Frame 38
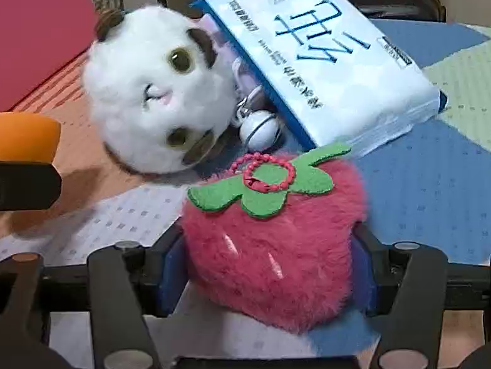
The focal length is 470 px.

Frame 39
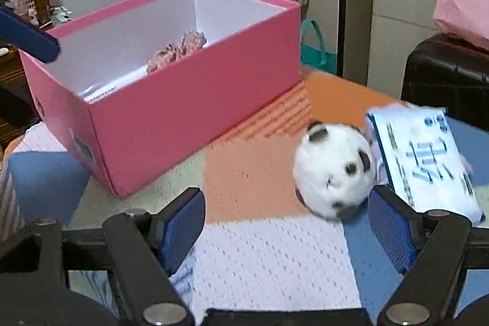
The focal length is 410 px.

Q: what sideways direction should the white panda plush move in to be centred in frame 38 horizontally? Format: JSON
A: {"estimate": "right"}
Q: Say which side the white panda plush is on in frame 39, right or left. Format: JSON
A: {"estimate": "right"}
